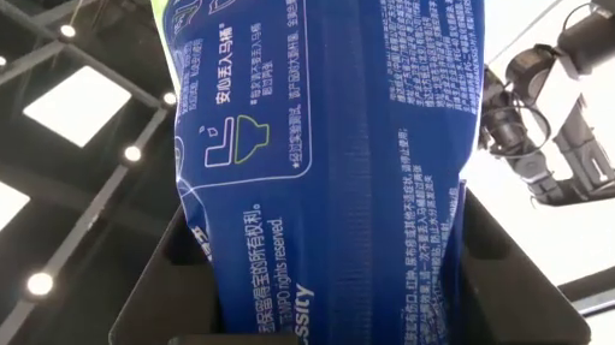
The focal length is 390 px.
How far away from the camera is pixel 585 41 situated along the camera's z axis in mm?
593

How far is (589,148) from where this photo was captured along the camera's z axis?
2.163ft

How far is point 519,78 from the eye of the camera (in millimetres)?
618

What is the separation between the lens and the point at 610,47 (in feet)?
1.906

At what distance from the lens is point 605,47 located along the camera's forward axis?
1.914 ft

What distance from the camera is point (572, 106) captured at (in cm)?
63.4

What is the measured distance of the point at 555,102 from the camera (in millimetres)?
623

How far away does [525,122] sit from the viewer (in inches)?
24.73
